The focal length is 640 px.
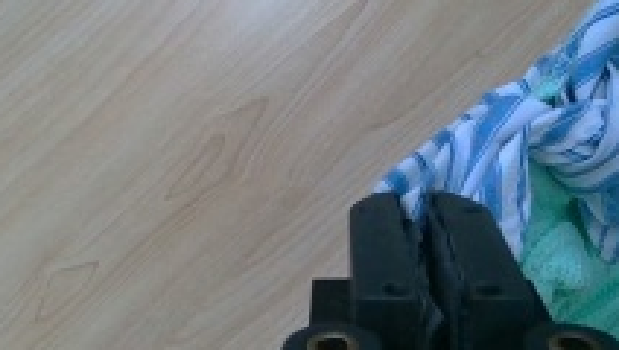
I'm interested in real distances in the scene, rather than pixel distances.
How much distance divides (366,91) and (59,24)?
16.7 cm

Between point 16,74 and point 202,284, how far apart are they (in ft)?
0.52

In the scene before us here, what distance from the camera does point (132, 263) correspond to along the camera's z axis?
0.26 meters

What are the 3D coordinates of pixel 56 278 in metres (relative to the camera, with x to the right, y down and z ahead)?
(-0.101, 0.042, 0.259)

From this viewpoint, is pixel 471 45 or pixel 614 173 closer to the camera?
pixel 614 173

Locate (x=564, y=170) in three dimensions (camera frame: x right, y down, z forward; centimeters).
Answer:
(4.7, -0.1, 11.5)

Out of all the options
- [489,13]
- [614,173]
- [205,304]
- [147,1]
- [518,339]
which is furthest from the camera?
[147,1]

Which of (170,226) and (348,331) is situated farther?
(170,226)

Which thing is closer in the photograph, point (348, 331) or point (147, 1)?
point (348, 331)

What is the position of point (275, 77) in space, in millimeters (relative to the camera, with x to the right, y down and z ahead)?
(-15, -44, 290)

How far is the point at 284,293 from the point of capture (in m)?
0.24

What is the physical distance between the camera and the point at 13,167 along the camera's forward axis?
293mm

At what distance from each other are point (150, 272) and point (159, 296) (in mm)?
11

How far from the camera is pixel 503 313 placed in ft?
0.24

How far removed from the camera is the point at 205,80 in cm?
29.6

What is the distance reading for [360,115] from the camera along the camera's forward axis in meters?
0.27

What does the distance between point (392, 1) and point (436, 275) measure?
231 millimetres

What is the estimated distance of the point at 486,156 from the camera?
4.12 inches

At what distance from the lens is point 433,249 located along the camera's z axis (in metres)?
0.09

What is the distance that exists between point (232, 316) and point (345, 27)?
0.467 feet

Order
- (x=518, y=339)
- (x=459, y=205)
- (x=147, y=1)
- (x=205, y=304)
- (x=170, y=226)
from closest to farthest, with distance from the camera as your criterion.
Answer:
(x=518, y=339) < (x=459, y=205) < (x=205, y=304) < (x=170, y=226) < (x=147, y=1)

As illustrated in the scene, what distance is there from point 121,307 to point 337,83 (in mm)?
130

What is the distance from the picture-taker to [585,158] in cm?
11.6
